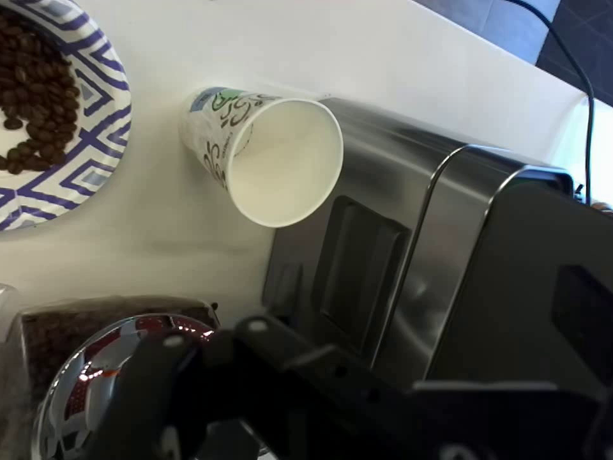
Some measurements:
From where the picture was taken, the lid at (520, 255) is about 25.9 cm away.
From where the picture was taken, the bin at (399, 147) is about 34.3 cm away.
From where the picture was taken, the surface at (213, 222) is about 42.2 cm away.
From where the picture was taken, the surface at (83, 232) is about 36.4 cm away.
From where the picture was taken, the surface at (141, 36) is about 33.1 cm away.
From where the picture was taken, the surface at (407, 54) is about 46.8 cm away.
